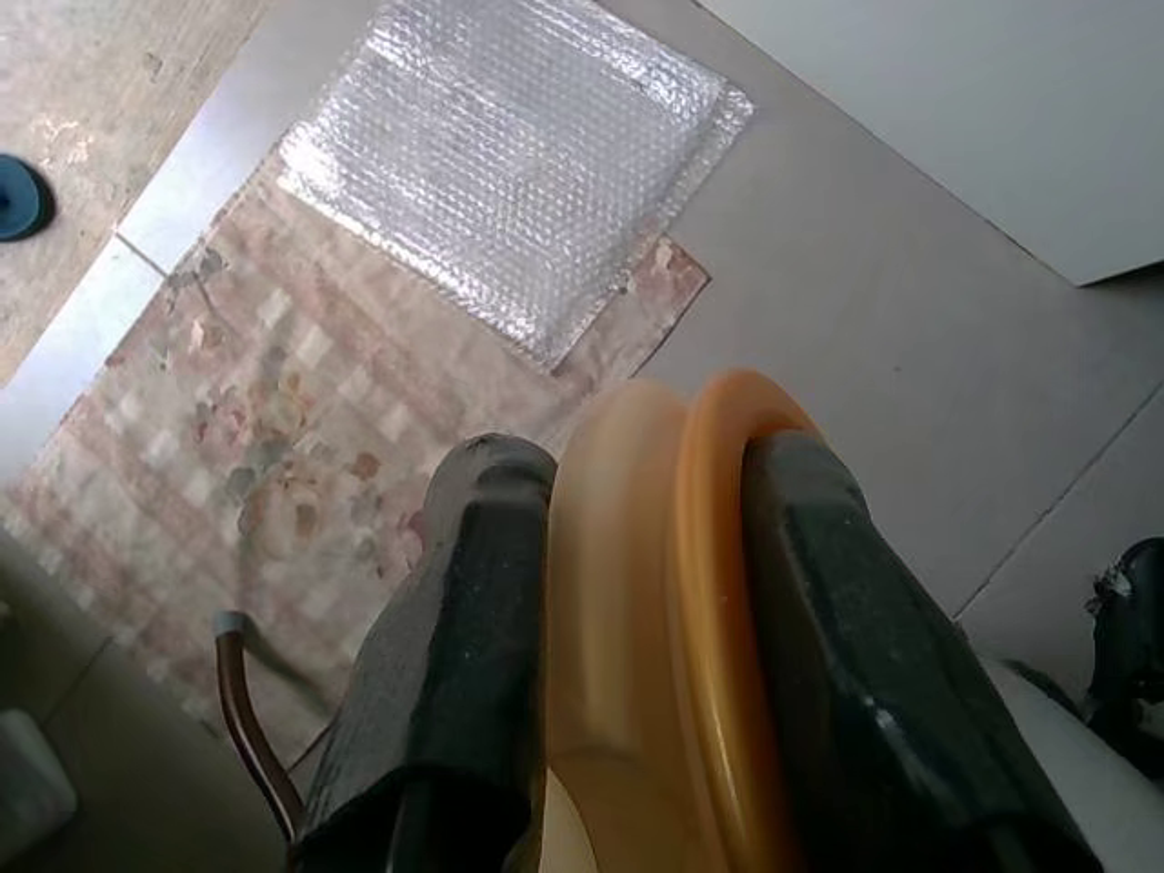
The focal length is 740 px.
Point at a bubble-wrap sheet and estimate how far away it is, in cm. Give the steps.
Location: (519, 166)
Opposite edges: (364, 37), (648, 234)
Span in the image = sqrt((648 - 364)^2 + (234 - 37)^2) = 346 px
Real span: about 31.8 cm
Depth = focal length * real span / span in the image = 740 * 31.8 / 346 = 68.0 cm
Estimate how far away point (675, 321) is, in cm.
65.0
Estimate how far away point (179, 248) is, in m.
0.706
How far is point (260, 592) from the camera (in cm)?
71.4
